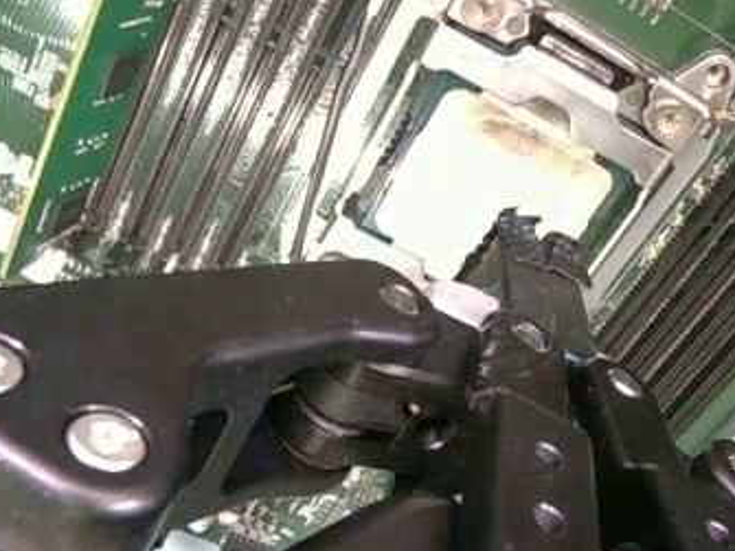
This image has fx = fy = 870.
Relative to the camera, the cpu cover at (586, 77) sits at a depth of 18.1 centimetres.
Between the surface at (455, 369) and the surface at (174, 128), the lens is nearest to the surface at (455, 369).
As for the surface at (308, 440) and the surface at (584, 321), the farther away is the surface at (584, 321).
The distance from the camera to the surface at (679, 473) is 10.0 centimetres.
The depth at the surface at (99, 218) is 20.8 centimetres.
From the lens, the surface at (485, 405) is about 9.8 centimetres away.
Straight-line distance, the surface at (485, 405) to the cpu cover at (586, 77): 10.5 centimetres.
